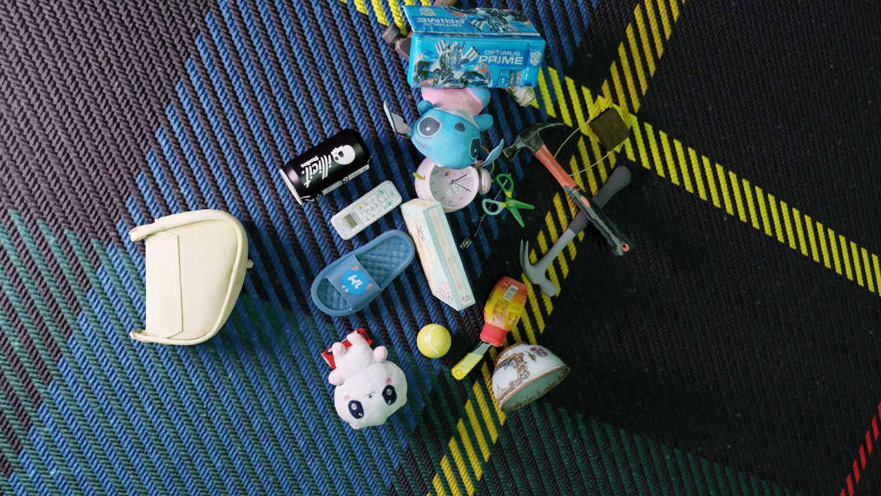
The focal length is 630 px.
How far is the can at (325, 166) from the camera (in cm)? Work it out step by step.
Edges: (288, 188), (365, 144)
Physical size ≈ 15.4 cm
Size in the image = √((365 - 288)² + (188 - 144)²) = 89 px
Distance = focal length · physical size / size in the image = 630 · 15.4 / 89 = 109.0 cm
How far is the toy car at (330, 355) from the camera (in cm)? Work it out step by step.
Edges: (325, 361), (368, 334)
Physical size ≈ 9.5 cm
Size in the image = √((368 - 325)² + (361 - 334)²) = 51 px
Distance = focal length · physical size / size in the image = 630 · 9.5 / 51 = 117.4 cm
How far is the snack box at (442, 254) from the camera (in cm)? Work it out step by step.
Edges: (418, 198), (459, 311)
Physical size ≈ 21.8 cm
Size in the image = √((459 - 418)² + (311 - 198)²) = 120 px
Distance = focal length · physical size / size in the image = 630 · 21.8 / 120 = 114.5 cm
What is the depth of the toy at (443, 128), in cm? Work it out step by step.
Edges: (389, 121), (493, 121)
Physical size ≈ 18.4 cm
Size in the image = 493 - 389 = 104 px
Distance = focal length · physical size / size in the image = 630 · 18.4 / 104 = 111.5 cm
